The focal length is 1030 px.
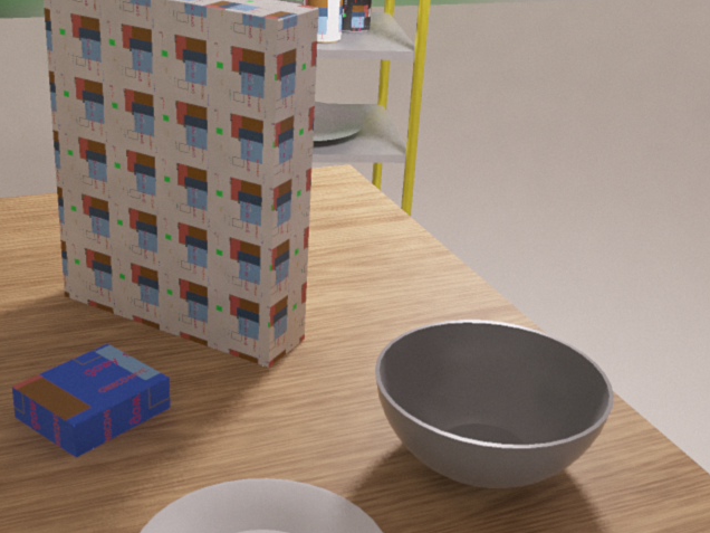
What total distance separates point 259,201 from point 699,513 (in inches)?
15.25

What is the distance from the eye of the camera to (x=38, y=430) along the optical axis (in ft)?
2.44

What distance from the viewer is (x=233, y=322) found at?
84.5cm

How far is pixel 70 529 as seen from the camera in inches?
25.84

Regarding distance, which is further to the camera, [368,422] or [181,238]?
[181,238]

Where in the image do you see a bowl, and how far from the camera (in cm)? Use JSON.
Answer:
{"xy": [491, 400], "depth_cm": 79.6}

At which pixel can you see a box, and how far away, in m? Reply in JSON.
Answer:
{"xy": [90, 399], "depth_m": 0.739}

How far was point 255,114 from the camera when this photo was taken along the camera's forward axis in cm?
76.0

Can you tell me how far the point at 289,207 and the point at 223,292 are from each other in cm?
9.3

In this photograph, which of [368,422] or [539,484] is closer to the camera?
[539,484]

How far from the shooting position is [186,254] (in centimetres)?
84.3

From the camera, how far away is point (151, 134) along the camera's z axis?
0.81 meters

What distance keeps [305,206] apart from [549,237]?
7.033 ft

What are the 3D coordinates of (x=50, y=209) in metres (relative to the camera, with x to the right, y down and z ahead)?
(-0.328, -0.061, 1.110)

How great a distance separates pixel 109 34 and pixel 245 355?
0.28 meters

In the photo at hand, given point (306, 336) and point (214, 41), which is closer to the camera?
point (214, 41)

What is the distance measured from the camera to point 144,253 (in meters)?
0.86

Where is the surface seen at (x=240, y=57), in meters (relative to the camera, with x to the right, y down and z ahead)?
(-0.083, -0.151, 0.748)

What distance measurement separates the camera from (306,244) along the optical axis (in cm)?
84.7
